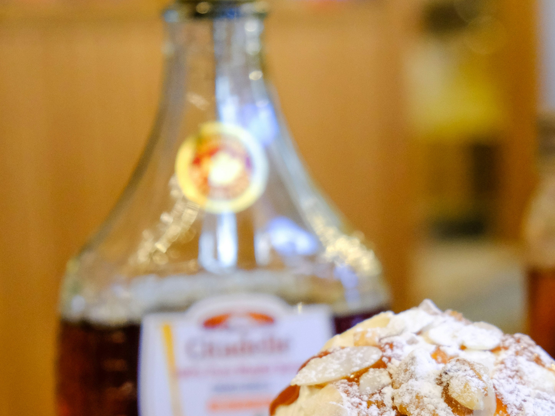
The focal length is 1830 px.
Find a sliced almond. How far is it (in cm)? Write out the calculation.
Position in the image: (338, 364)
Endpoints: (292, 381), (380, 350)
Size in pixels = √((380 − 292)² + (381 − 350)²) = 93 px
Physical size ≈ 2.3 cm
Depth = focal length × physical size / size in pixels = 1830 × 2.3 / 93 = 45.3 cm
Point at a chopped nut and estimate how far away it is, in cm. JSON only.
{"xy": [431, 402], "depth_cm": 43.2}
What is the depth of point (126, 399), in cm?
58.4
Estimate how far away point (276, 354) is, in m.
0.58
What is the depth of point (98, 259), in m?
0.59
